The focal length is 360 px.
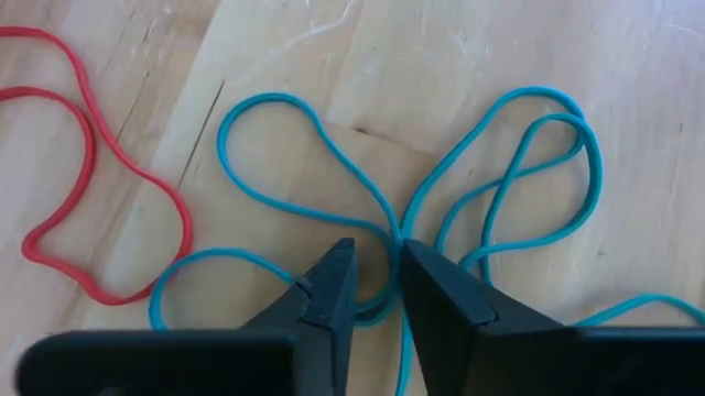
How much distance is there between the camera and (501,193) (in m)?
0.101

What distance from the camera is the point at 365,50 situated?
10.5cm

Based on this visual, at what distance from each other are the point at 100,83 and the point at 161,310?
0.066 meters

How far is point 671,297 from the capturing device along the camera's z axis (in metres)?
0.100

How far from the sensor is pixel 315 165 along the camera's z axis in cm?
10.0

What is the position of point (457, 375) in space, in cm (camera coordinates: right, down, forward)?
(2.0, 3.4, 6.7)

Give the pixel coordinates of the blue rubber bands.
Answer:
(507, 177)

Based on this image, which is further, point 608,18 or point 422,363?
point 608,18

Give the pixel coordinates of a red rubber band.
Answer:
(99,175)

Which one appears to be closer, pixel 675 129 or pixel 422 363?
pixel 422 363

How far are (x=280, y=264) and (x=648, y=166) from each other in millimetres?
111

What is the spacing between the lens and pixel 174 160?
0.099m

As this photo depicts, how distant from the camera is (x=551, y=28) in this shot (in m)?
0.110

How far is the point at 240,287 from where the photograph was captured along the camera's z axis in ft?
0.313

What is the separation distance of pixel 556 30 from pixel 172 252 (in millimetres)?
130

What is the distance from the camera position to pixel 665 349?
0.116 feet

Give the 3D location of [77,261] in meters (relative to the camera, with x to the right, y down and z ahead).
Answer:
(-0.072, 0.017, 0.094)

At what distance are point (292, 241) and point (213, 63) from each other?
0.183ft

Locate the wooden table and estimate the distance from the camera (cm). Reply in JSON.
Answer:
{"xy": [463, 66], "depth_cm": 10.6}
